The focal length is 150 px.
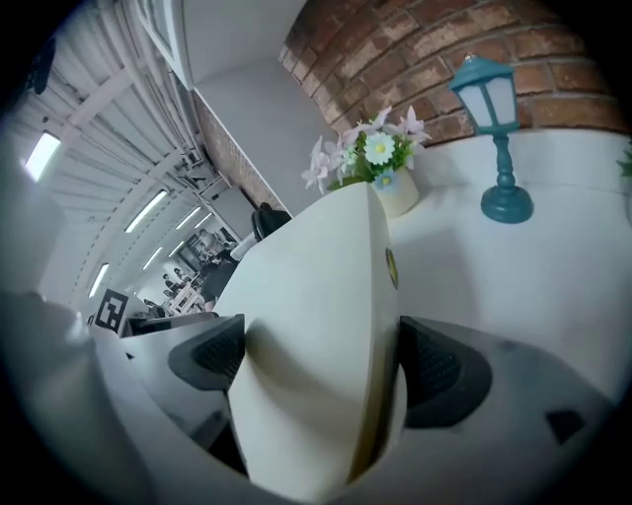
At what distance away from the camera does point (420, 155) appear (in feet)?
0.758

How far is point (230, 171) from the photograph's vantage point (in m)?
2.079

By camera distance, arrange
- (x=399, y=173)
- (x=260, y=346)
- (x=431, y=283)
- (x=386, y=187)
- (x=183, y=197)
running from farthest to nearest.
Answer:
(x=183, y=197) → (x=399, y=173) → (x=386, y=187) → (x=431, y=283) → (x=260, y=346)

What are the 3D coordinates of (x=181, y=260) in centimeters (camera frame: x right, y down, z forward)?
(-388.0, 40.5, 339.9)

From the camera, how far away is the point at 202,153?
234.2cm

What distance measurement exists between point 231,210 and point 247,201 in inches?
12.45

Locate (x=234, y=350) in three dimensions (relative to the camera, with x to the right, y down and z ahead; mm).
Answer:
(-43, 54, 63)

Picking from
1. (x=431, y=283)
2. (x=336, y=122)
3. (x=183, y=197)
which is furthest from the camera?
(x=183, y=197)

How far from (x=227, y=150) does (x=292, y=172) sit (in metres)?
1.792

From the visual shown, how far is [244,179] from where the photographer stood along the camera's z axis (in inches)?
70.81

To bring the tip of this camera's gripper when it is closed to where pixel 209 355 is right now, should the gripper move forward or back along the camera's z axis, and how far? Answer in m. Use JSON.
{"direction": "back", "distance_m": 0.062}

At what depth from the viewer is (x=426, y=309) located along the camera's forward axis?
0.125 metres

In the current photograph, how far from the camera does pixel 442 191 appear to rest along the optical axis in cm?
22.4

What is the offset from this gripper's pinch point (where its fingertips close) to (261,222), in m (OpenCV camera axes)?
(-0.265, -0.172, 0.593)

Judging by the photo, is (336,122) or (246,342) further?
(336,122)

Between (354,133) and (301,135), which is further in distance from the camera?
(301,135)

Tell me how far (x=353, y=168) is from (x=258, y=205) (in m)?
2.456

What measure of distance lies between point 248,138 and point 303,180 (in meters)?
0.159

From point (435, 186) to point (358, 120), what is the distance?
28.2cm

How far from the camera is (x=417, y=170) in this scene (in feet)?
0.841

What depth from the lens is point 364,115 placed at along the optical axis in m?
0.317

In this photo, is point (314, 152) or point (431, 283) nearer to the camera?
point (431, 283)

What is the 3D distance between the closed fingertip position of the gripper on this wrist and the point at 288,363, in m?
0.052

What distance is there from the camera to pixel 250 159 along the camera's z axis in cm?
27.9

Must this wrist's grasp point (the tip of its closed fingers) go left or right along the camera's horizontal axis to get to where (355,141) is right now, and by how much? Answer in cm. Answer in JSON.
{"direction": "right", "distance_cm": 6.6}

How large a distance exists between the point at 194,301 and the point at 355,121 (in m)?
4.290

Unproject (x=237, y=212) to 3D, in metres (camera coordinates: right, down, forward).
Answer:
(-1.382, -0.597, 2.391)
